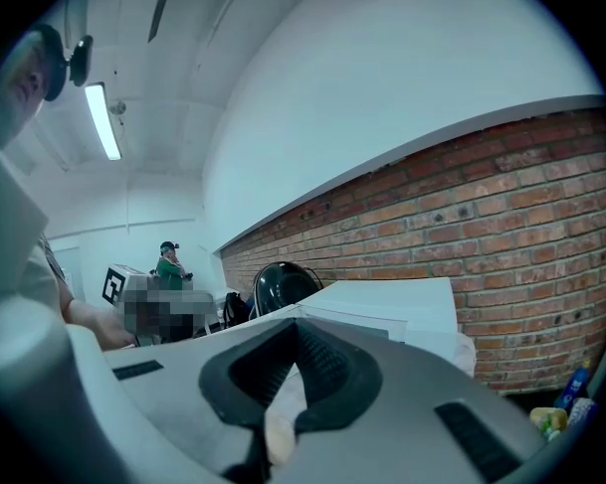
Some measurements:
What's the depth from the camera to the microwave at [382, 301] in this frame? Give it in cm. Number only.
36.6
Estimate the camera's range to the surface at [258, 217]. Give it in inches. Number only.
38.1
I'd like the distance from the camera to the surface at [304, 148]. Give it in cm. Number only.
59.7
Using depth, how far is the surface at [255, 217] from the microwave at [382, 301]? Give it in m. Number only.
0.900
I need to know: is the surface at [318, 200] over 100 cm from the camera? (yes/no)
no
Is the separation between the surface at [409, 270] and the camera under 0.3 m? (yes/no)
no
